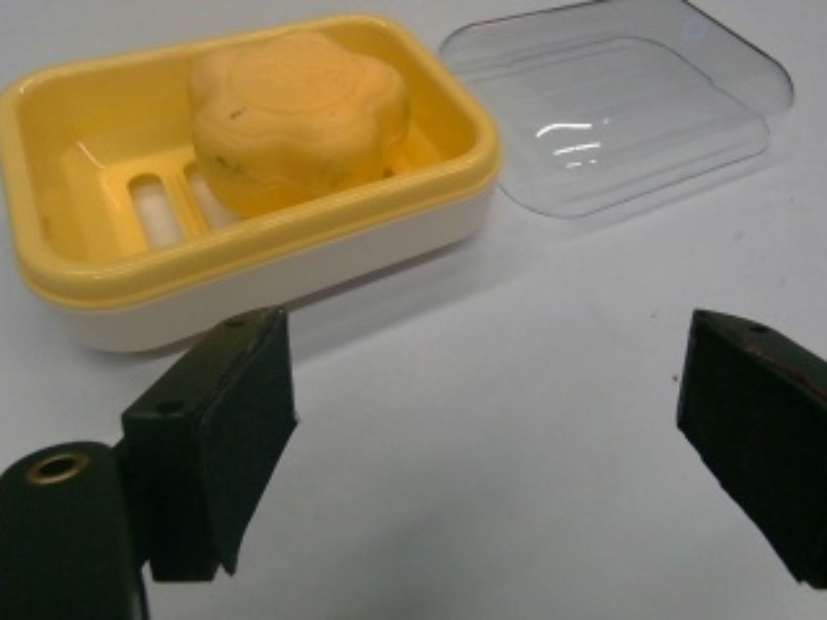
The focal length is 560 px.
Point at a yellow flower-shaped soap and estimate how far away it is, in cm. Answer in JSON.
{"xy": [301, 102], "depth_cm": 14.9}
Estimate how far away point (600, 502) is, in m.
0.139
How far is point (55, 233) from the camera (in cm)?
14.0
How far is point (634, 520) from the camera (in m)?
0.136
